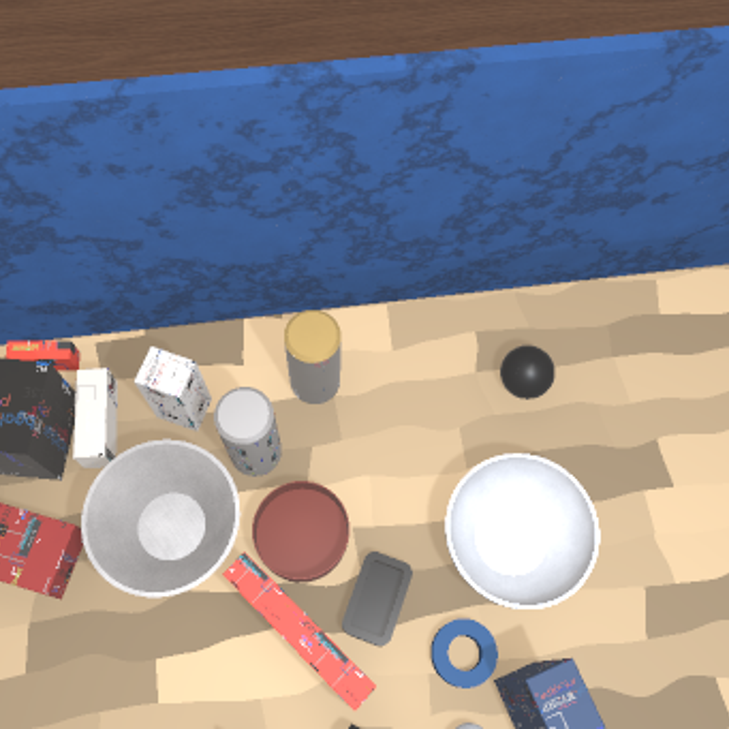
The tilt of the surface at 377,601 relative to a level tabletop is 0°.
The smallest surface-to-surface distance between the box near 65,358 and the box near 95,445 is 1.9 cm.
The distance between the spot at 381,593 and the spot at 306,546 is 8.6 cm.
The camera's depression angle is 70°.
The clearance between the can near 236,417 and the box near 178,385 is 3.8 cm.
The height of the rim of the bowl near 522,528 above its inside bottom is 5.5 cm.
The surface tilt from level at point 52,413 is 90°.
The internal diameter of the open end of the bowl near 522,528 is 13.7 cm.
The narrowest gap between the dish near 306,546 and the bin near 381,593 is 2.0 cm.
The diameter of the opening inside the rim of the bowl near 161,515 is 13.8 cm.
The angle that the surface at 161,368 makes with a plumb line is 90°.
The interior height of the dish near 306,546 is 2.9 cm.
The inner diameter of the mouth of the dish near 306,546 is 9.1 cm.
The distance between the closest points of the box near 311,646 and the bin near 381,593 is 1.7 cm.
